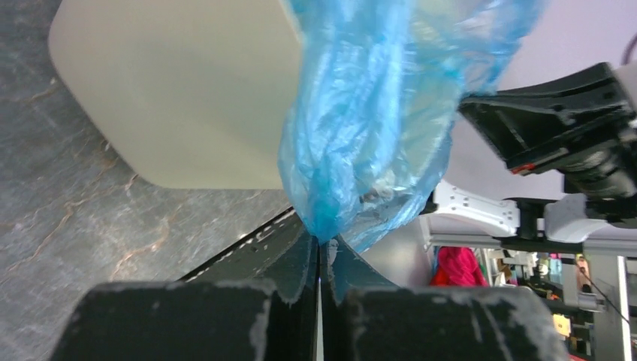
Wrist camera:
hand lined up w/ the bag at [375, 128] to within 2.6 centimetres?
nope
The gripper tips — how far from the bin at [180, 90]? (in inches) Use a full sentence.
The separation between the fingertips and the bin at [180, 90] measures 4 inches.
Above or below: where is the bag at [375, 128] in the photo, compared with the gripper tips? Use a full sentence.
In the photo, the bag at [375, 128] is above the gripper tips.
